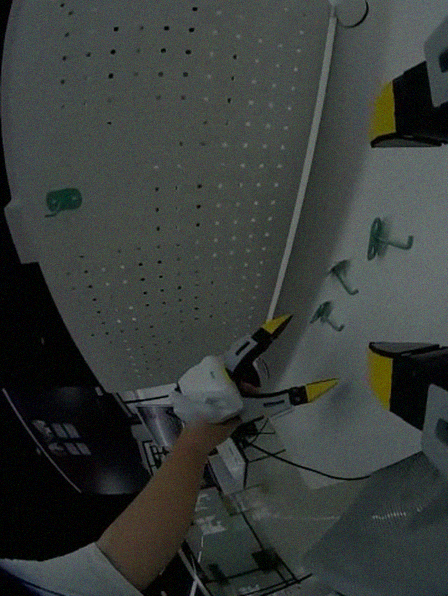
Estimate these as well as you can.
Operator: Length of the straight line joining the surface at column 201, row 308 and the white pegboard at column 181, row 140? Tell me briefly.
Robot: Looks like 26.5cm.
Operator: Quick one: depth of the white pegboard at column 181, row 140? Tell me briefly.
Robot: Around 23.9cm.
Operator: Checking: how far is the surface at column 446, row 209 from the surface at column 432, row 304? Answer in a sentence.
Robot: That's roughly 8.8cm.
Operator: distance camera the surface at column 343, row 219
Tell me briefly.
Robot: Looks like 27.8cm.
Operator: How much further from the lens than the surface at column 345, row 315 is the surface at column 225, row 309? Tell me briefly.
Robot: Roughly 14.5cm farther from the camera.
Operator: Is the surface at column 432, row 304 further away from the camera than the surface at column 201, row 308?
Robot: No.
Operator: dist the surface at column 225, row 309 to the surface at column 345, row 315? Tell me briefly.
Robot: Just about 21.0cm.
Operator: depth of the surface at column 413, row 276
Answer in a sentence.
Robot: Its depth is about 20.1cm.
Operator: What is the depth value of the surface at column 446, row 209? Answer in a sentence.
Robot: That's 15.0cm.
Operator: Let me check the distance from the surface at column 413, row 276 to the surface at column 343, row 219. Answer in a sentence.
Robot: My estimate is 11.5cm.
